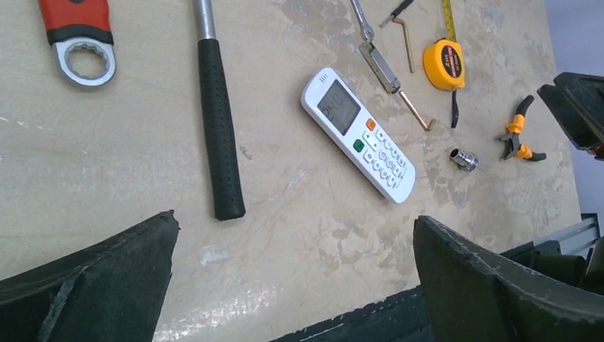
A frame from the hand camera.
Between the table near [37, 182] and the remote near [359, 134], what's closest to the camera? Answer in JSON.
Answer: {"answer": "table"}
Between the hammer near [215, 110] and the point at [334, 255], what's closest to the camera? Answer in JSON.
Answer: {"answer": "hammer near [215, 110]"}
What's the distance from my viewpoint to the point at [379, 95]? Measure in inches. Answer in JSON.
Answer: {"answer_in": 15.4}
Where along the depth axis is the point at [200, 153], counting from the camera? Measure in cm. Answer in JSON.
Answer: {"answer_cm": 27.3}
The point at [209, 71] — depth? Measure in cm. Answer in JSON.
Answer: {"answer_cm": 26.9}
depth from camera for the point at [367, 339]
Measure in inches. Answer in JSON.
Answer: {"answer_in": 13.7}
